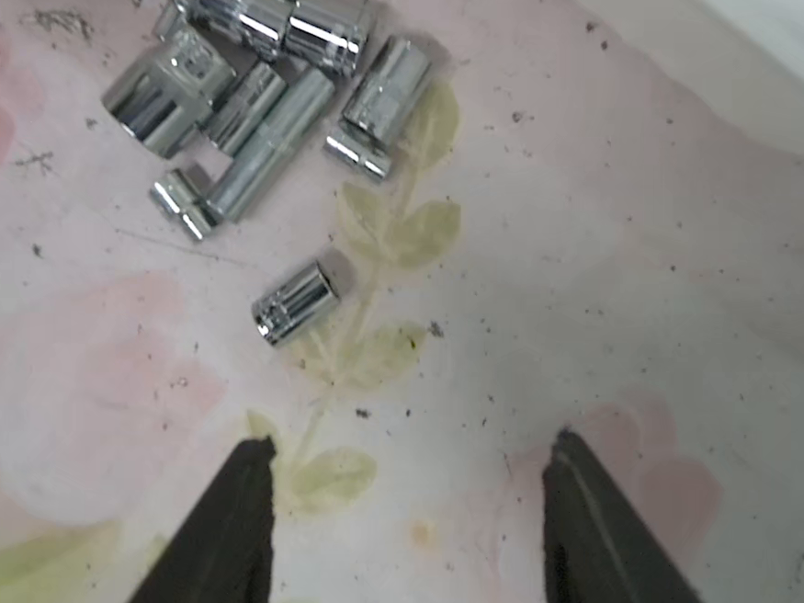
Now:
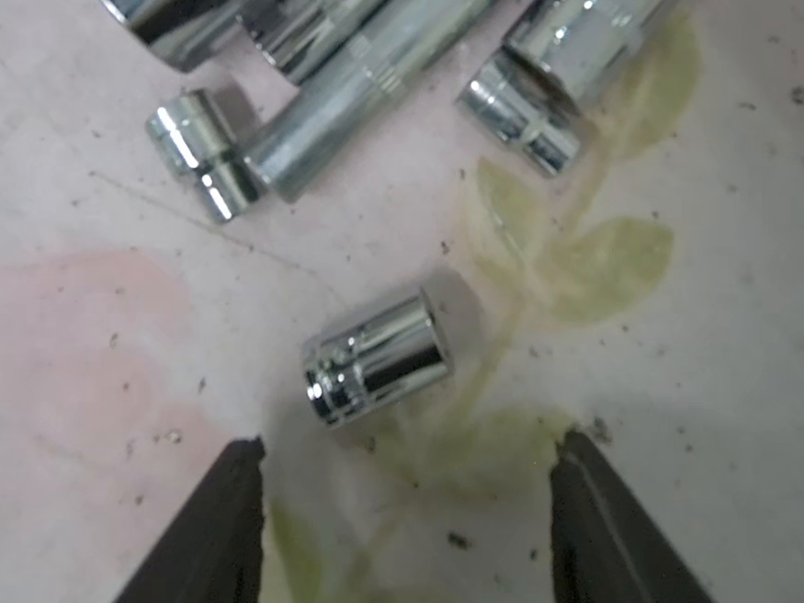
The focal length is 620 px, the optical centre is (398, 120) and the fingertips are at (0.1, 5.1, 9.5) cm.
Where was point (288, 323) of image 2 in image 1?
[244, 298]
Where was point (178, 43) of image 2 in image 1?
[162, 144]
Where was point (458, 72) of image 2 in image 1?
[322, 134]
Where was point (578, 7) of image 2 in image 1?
[375, 91]
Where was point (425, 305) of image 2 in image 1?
[320, 270]
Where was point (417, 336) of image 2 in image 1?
[316, 284]
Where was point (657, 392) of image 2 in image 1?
[465, 300]
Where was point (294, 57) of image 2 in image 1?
[229, 142]
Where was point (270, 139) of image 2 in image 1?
[220, 189]
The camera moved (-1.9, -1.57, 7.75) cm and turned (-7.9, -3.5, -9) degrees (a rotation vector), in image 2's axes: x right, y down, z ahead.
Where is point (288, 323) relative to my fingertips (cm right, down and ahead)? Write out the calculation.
In image 1: (244, 298)
Lens distortion: small
Without the rotation = (244, 298) rotated by (7.9, 3.5, 9) degrees = (269, 185)
Shift in y = 185 - 323 = -138 px
Pixels from centre = 185 - 120 = 65 px
Depth = (focal length * move down - pixels from centre * move ahead) / shift = (620 * (-1.57) - 65 * 7.75) / (-138) = (-973.4 - 503.75) / (-138) = -1477.15 / (-138) = 10.7 cm
Right of the camera: about -1.9 cm
Down from the camera: about 3.3 cm
Offset = (right, down, depth) - fingertips = (-1.9, 3.3, 10.7) - (0.1, 5.1, 9.5) = (-2.0, -1.8, 1.2) cm
Would closing now pinch that exact spot? no
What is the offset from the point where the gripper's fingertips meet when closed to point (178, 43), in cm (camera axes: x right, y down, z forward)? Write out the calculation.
In image 1: (162, 144)
Lens distortion: small
Without the rotation = (162, 144) rotated by (7.9, 3.5, 9) degrees = (208, 25)
Shift in x = 208 - 178 = 30 px
Pixels from centre = 208 - 398 = -190 px
Depth = (focal length * move right - pixels from centre * move ahead) / shift = (620 * (-1.9) - (-190) * 7.75) / 30 = (-1178 - (-1472.5)) / 30 = 294.5 / 30 = 9.8 cm
Right of the camera = (x - centre x) * depth / focal length = (178 - 398) * 9.8 / 620 = -3.5 cm
Down from the camera = (y - centre y) * depth / focal length = (43 - 120) * 9.8 / 620 = -1.2 cm
Offset = (right, down, depth) - fingertips = (-3.5, -1.2, 9.8) - (0.1, 5.1, 9.5) = (-3.6, -6.3, 0.3) cm
Would closing now pinch that exact spot? no
